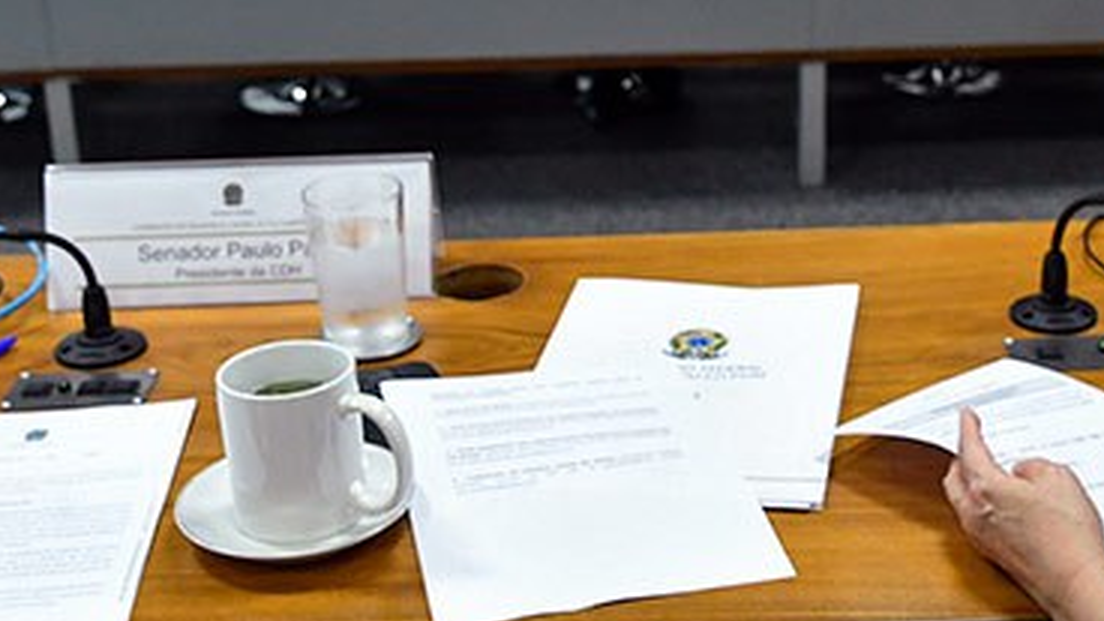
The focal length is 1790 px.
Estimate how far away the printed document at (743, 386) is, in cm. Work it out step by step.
Edges: (537, 368), (849, 368)
Real size ≈ 22.6 cm
Size in the image = 849 - 537 = 312 px
Distance = focal length · real size / size in the image = 1790 · 22.6 / 312 = 129.7 cm
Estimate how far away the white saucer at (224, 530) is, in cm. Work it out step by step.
Edges: (175, 526), (407, 502)
Real size ≈ 14.2 cm
Size in the image = √((407 - 175)² + (526 - 502)²) = 233 px
Distance = focal length · real size / size in the image = 1790 · 14.2 / 233 = 109.1 cm
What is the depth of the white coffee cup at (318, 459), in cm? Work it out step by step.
Edges: (312, 338), (312, 545)
Real size ≈ 12.3 cm
Size in the image = 545 - 338 = 207 px
Distance = focal length · real size / size in the image = 1790 · 12.3 / 207 = 106.4 cm
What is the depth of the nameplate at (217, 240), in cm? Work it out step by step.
Edges: (46, 228), (438, 216)
Real size ≈ 30.3 cm
Size in the image = √((438 - 46)² + (228 - 216)²) = 392 px
Distance = focal length · real size / size in the image = 1790 · 30.3 / 392 = 138.4 cm
